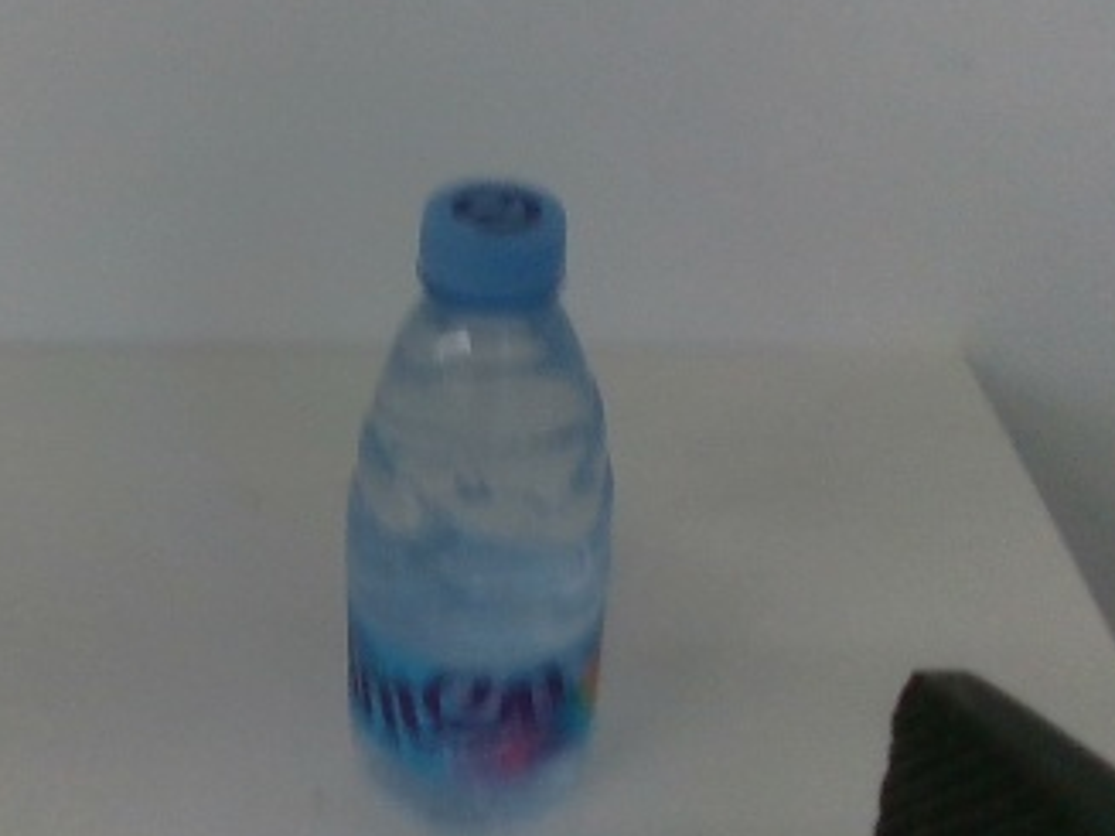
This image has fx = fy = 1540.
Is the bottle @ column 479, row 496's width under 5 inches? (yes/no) Yes
